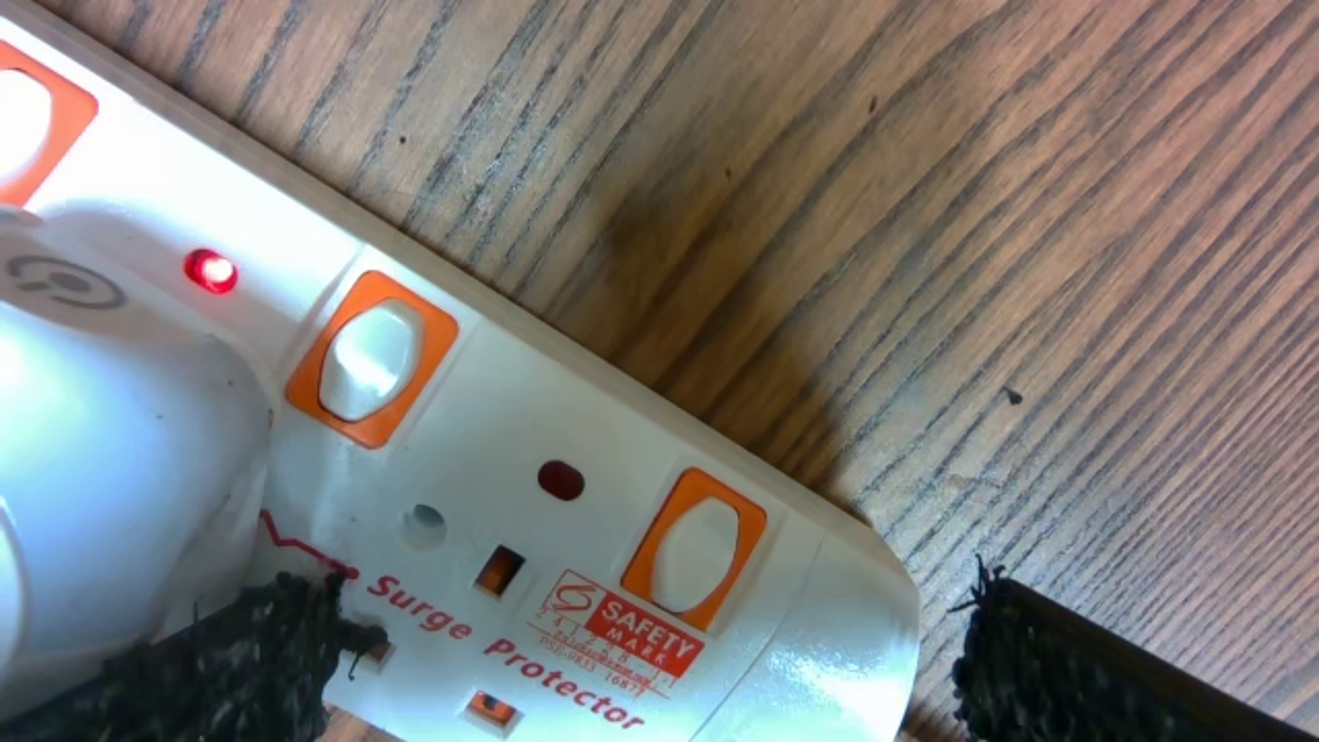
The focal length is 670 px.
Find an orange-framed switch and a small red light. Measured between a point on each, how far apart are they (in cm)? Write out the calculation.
Orange-framed switch: pixel (386, 316), depth ≈ 9.5 cm
Small red light: pixel (209, 268), depth ≈ 9.0 cm
Difference across the image ≈ 2.3 cm
Depth difference = 9.5 - 9.0 = 0.5 cm
Total distance = √(difference across the image² + depth difference²) = √(2.3² + 0.5²) = 2.4 cm
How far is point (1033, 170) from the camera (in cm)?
11.1
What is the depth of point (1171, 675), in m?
0.066
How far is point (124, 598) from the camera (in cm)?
6.7
